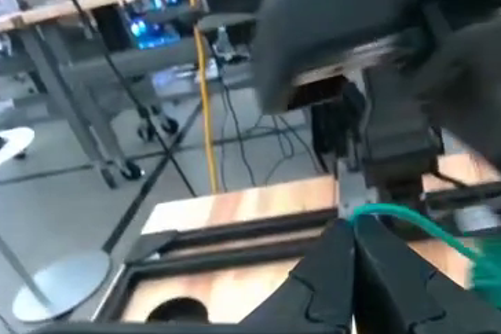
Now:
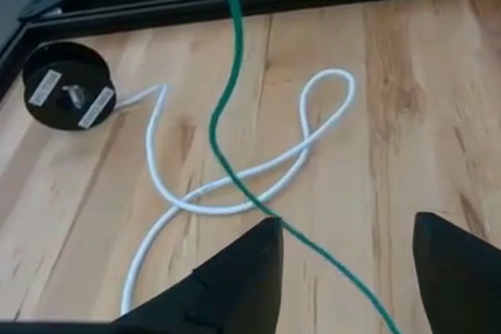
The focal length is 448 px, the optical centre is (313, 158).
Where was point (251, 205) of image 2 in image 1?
out of view
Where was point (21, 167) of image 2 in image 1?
out of view
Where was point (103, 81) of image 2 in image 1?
hidden
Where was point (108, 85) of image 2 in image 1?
hidden
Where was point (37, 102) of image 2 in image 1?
out of view
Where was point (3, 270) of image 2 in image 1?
out of view
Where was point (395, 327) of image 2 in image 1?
out of view
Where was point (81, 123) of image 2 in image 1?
out of view
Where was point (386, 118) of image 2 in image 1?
out of view
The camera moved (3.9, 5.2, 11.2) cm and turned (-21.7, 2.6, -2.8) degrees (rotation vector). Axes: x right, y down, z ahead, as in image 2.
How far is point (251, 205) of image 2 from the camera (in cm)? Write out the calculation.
Same point in image 1: out of view, so can't triangulate
Depth ≈ 30.7 cm
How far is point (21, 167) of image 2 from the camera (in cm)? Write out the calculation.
Same point in image 1: out of view, so can't triangulate
Depth ≈ 37.1 cm
